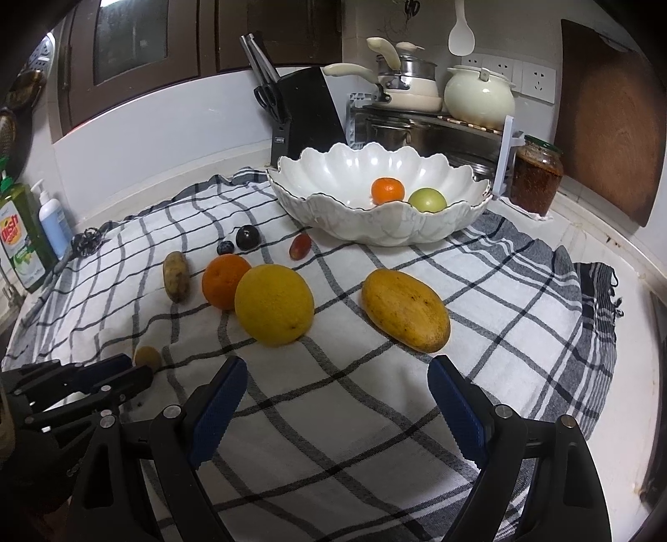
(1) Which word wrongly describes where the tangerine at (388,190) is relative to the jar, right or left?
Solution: right
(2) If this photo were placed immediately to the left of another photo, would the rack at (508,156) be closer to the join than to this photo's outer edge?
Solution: yes
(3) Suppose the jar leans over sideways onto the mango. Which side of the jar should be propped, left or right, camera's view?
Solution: left
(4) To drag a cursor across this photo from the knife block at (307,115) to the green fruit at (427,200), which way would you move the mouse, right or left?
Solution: right
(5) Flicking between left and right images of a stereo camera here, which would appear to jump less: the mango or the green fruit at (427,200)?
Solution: the green fruit
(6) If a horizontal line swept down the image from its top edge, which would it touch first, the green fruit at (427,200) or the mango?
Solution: the green fruit
